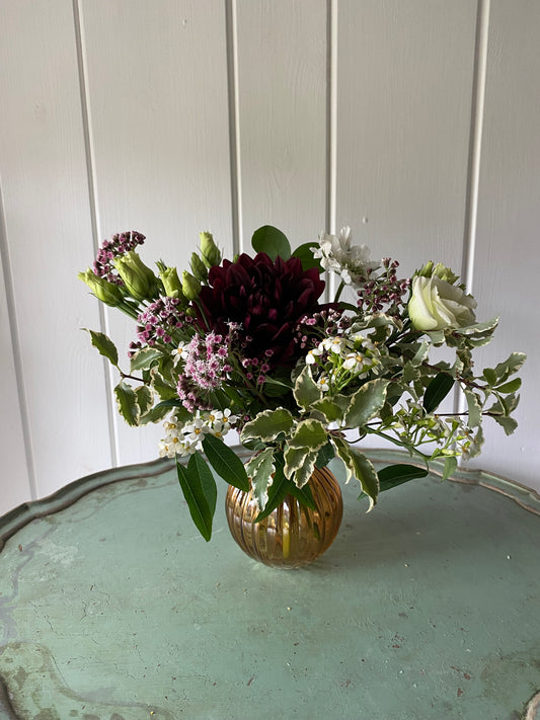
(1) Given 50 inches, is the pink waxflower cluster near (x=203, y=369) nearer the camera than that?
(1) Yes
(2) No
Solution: 1
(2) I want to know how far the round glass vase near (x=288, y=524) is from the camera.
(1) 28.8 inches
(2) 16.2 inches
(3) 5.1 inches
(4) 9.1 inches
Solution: 1
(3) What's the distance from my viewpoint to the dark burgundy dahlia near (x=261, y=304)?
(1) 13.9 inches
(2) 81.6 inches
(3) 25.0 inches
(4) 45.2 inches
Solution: 3
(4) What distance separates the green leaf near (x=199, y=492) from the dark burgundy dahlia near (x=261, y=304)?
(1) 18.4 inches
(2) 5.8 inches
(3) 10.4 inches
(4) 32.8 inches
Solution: 2
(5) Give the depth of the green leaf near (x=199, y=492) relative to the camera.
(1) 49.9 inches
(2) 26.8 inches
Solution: 2
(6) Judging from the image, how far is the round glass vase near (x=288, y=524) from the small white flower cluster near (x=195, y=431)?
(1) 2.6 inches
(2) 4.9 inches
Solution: 2
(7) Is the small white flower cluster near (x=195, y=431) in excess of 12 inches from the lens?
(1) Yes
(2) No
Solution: 1
